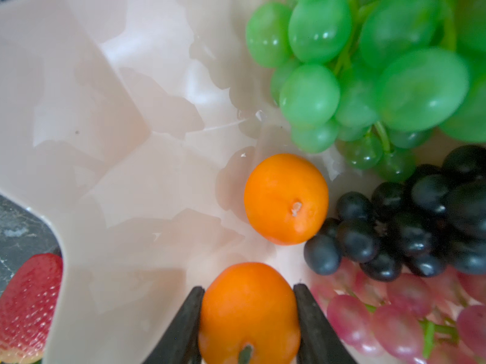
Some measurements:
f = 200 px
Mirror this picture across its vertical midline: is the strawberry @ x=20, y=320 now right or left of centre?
Right.

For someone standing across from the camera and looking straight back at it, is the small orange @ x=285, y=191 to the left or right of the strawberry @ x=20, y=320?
Left.

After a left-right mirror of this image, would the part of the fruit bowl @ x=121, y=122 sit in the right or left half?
Right.

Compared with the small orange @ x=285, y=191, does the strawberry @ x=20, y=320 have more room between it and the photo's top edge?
Yes.

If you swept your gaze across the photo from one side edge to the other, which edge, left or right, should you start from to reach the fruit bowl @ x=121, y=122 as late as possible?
Right.

